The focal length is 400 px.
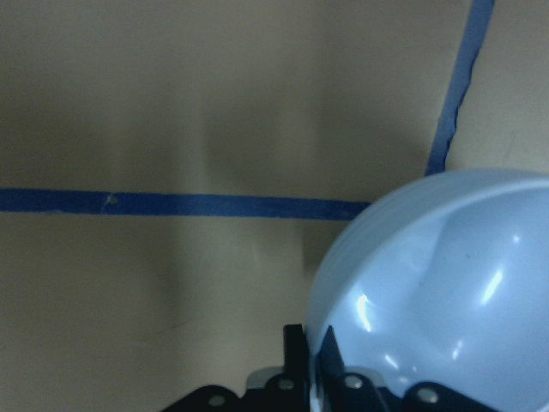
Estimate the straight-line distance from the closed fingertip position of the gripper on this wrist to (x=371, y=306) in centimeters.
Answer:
3.6

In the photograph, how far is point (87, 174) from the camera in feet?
0.507

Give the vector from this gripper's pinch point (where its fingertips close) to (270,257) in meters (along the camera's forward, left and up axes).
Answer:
(0.024, 0.015, 0.035)

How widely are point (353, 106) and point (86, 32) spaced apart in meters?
0.102

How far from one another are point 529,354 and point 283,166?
13.3 cm

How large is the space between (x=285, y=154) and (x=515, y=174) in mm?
85

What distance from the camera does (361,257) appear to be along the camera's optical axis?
0.405 ft

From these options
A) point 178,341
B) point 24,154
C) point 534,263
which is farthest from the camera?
point 178,341

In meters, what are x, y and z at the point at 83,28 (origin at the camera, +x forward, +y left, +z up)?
(0.135, 0.066, 0.061)

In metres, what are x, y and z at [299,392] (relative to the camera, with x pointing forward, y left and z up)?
(0.109, -0.006, -0.051)

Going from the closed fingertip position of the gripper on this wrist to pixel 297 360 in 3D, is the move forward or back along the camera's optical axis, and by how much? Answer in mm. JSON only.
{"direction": "back", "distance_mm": 31}

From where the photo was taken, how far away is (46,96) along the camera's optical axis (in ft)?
0.463

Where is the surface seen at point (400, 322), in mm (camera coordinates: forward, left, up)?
(181, -56, -52)

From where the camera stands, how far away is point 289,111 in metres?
0.159

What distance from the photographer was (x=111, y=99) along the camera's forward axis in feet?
0.477

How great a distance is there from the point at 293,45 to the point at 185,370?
0.162 meters

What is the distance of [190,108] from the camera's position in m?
0.152

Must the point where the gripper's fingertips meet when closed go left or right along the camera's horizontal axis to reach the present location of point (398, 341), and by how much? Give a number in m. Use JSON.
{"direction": "right", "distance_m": 0.043}

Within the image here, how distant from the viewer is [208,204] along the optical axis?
0.169 m

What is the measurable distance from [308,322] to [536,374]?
0.104 meters

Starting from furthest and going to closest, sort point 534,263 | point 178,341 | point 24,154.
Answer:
point 178,341, point 534,263, point 24,154

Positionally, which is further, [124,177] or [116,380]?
[116,380]

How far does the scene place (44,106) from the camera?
0.466ft

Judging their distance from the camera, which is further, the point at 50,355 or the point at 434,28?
the point at 50,355

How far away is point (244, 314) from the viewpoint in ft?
0.638

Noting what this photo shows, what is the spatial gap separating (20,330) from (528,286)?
0.223m

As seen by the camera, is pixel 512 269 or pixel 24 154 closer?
pixel 24 154
